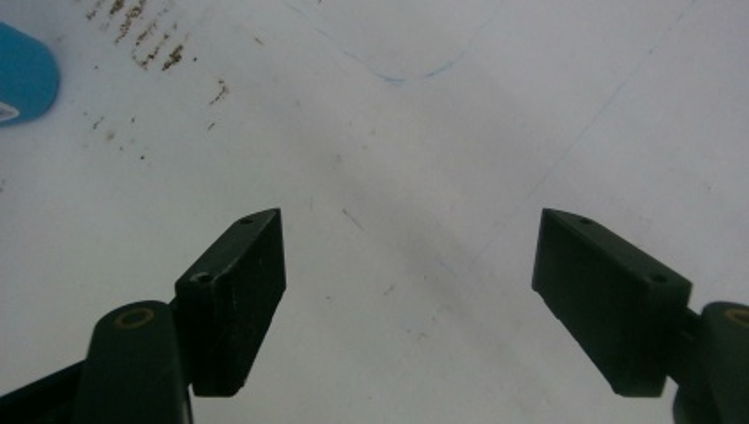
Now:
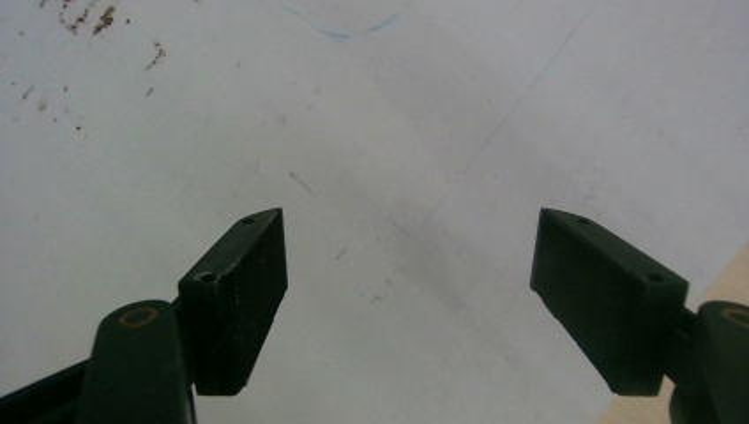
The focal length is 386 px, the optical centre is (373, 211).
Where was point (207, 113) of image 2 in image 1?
[265, 149]
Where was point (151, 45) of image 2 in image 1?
[215, 82]
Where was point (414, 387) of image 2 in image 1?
out of view
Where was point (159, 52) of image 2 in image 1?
[223, 89]
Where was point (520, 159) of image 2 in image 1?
[567, 206]
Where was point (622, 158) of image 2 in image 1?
[668, 209]
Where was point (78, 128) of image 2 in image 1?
[142, 157]
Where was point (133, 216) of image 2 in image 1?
[189, 244]
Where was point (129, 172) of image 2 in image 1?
[188, 201]
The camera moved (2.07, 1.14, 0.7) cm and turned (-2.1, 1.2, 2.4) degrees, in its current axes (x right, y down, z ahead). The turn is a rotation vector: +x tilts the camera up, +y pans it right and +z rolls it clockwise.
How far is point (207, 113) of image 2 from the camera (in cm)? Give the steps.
In image 1: (265, 149)
Lens distortion: small
Without the rotation = (265, 149) rotated by (2.1, -1.2, -2.4) degrees = (253, 139)
Shift in x = 253 - 207 = 46 px
Pixels from centre = 253 - 373 = -120 px
Depth = (focal length * move right - pixels from centre * move ahead) / shift = (386 * 2.07 - (-120) * 0.7) / 46 = (799.02 - (-84)) / 46 = 883.02 / 46 = 19.2 cm
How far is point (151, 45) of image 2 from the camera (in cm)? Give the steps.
In image 1: (215, 82)
Lens distortion: small
Without the rotation = (215, 82) rotated by (2.1, -1.2, -2.4) degrees = (198, 72)
Shift in x = 198 - 151 = 47 px
Pixels from centre = 198 - 373 = -175 px
Depth = (focal length * move right - pixels from centre * move ahead) / shift = (386 * 2.07 - (-175) * 0.7) / 47 = (799.02 - (-122.5)) / 47 = 921.52 / 47 = 19.6 cm
